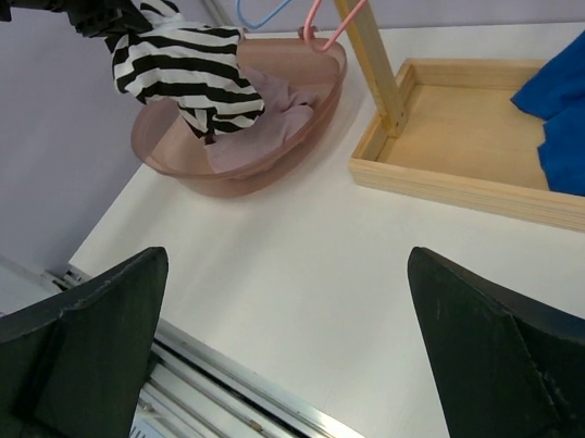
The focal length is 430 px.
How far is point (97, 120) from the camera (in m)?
0.90
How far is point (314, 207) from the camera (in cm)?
68.5
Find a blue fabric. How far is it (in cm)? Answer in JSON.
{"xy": [583, 92], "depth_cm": 56.3}
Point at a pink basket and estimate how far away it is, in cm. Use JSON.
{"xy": [164, 142], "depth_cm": 87.2}
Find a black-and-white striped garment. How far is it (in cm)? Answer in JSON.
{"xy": [182, 61], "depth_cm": 57.7}
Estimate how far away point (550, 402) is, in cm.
6.9
